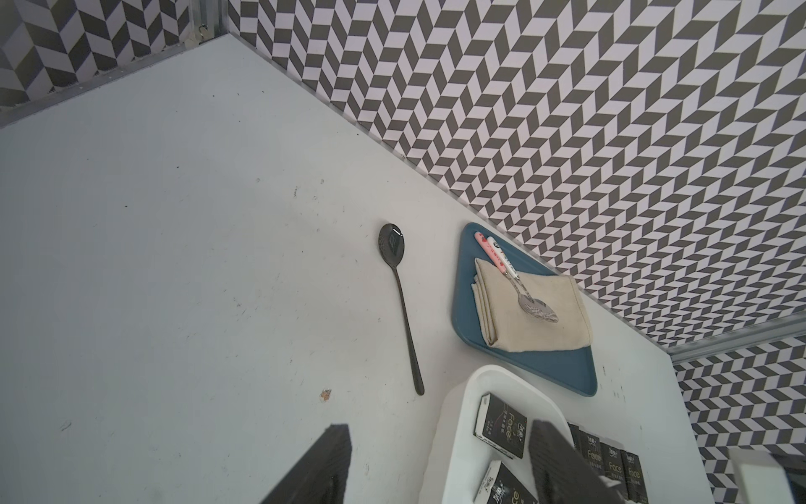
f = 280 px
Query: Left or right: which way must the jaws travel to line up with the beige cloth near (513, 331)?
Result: right
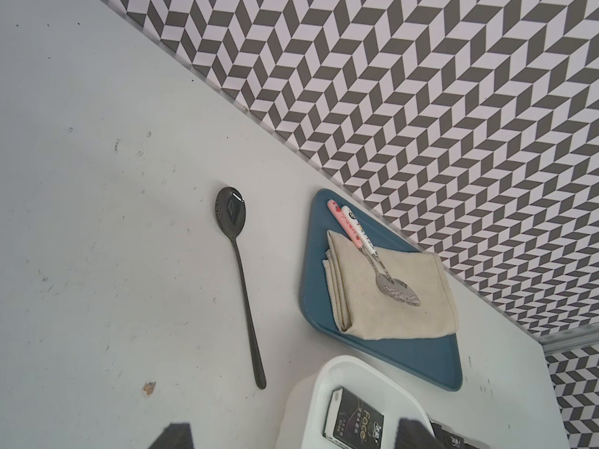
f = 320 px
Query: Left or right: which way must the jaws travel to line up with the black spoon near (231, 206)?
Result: left
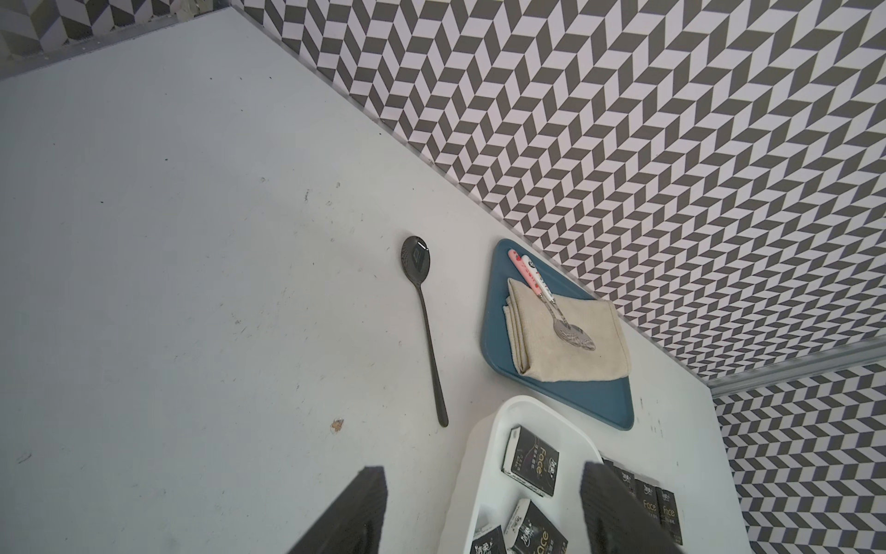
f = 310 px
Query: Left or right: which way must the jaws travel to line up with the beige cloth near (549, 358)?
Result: right
